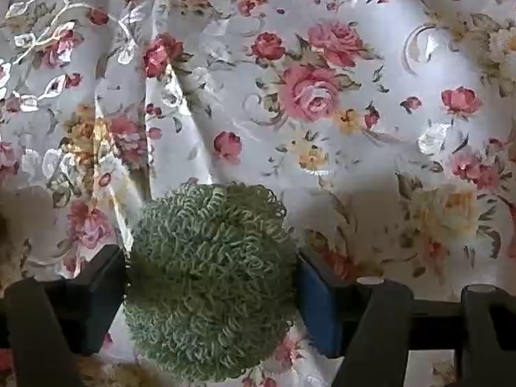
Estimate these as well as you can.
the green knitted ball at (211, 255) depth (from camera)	4.7 inches
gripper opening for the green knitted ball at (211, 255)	1.6 inches
